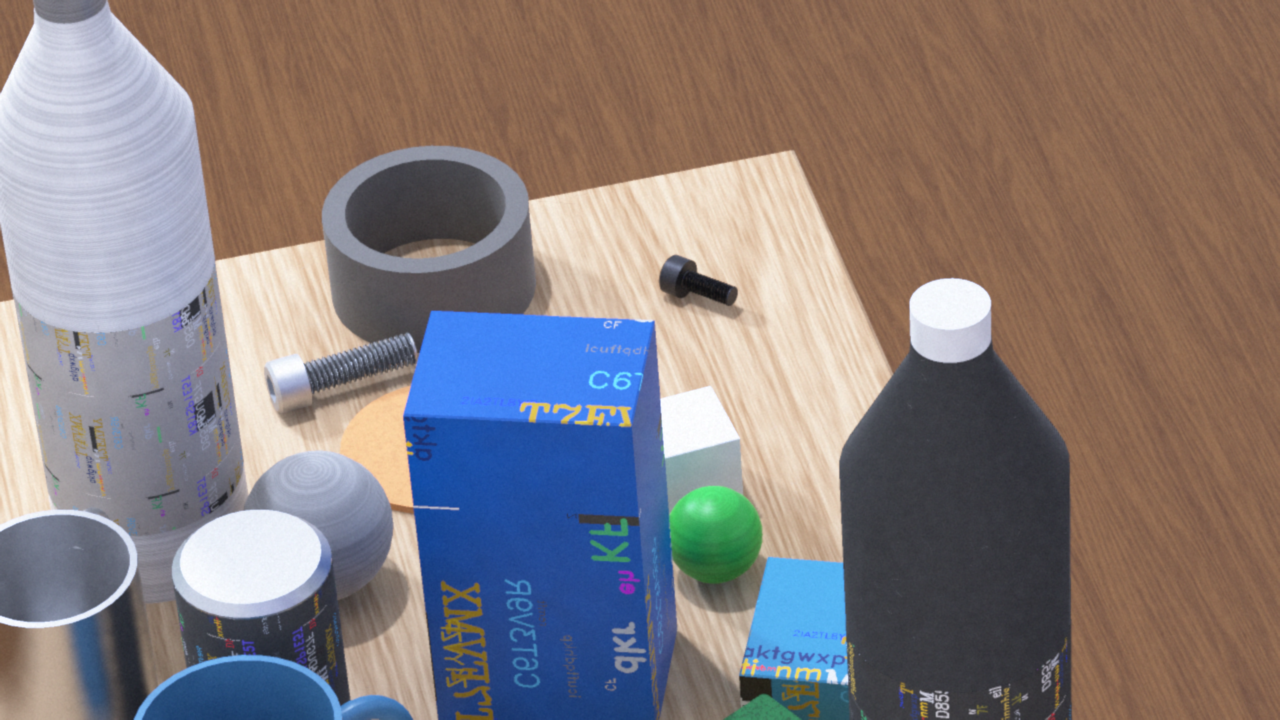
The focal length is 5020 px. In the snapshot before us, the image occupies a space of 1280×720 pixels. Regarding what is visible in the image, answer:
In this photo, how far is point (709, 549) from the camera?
218.7cm

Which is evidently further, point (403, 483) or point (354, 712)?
point (403, 483)

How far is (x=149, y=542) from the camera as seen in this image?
220.4cm

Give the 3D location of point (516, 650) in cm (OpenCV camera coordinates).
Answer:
(-5.2, 12.3, 211.9)

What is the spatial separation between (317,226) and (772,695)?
1.473 meters

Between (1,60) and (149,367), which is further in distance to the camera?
(1,60)

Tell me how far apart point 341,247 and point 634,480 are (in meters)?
0.336

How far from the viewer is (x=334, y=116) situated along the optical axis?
3.656 meters

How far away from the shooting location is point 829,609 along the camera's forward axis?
215.3cm

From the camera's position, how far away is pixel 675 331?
2353mm

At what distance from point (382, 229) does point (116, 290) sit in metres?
0.306

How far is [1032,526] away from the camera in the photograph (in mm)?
1886

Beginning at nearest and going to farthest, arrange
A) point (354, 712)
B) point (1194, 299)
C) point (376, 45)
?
1. point (354, 712)
2. point (1194, 299)
3. point (376, 45)

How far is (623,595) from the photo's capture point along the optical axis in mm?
2091

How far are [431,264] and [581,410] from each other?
302 mm

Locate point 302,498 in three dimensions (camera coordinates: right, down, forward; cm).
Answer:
(-14.6, 6.0, 217.9)

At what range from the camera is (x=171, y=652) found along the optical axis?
7.221 feet
